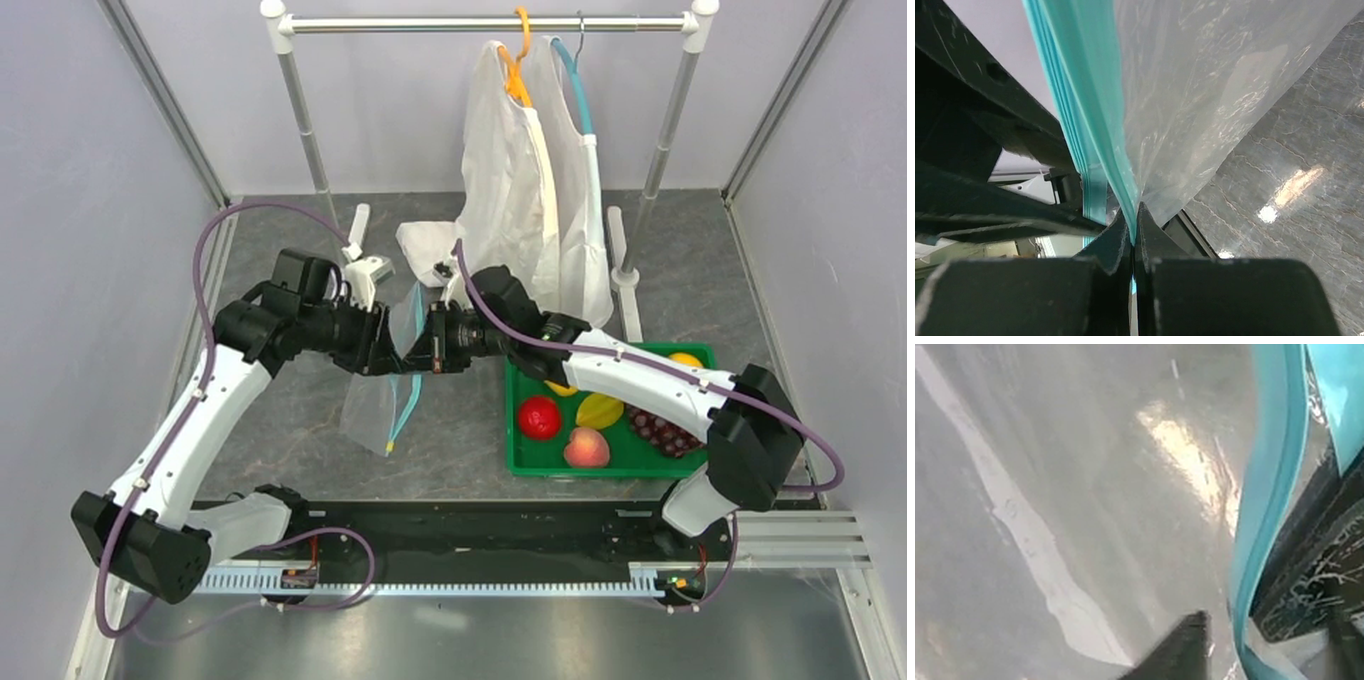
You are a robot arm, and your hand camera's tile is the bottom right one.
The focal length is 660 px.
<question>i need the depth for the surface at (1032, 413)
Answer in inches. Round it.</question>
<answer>13 in</answer>
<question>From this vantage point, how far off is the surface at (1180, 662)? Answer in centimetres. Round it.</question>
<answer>11 cm</answer>
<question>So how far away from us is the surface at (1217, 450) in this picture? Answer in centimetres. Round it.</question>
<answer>37 cm</answer>
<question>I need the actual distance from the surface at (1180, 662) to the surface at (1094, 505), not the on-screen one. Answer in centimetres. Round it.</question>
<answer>24 cm</answer>
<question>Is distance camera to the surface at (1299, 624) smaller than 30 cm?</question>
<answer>yes</answer>
